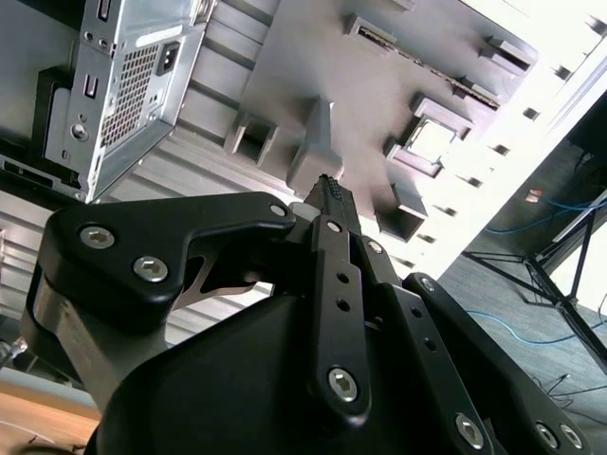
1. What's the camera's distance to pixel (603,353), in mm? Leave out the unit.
1003
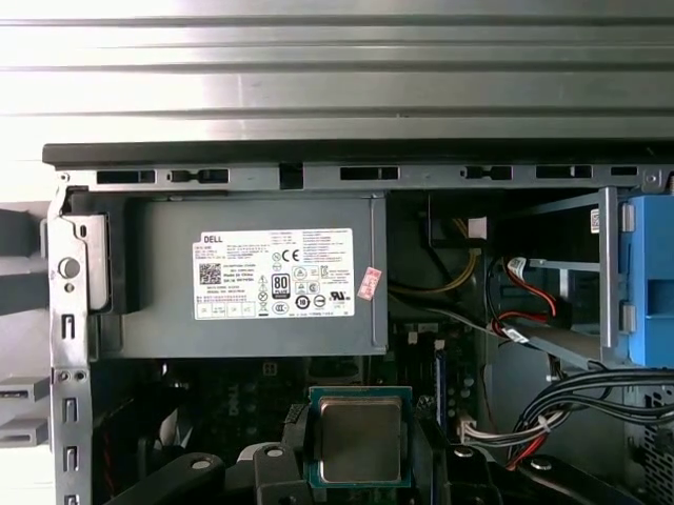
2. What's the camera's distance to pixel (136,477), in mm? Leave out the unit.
201
